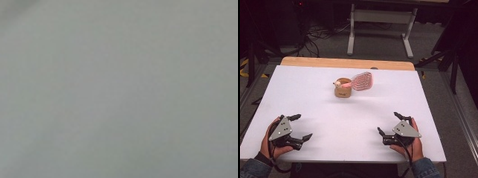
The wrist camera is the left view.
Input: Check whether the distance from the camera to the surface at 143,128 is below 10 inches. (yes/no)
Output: yes
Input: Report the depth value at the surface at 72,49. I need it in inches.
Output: about 8.7 inches
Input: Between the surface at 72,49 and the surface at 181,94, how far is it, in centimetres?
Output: about 7.0 centimetres
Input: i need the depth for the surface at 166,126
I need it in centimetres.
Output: about 17.3 centimetres
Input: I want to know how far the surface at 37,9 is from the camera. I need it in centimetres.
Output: about 25.6 centimetres
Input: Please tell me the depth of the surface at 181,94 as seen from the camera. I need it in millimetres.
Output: about 186 millimetres
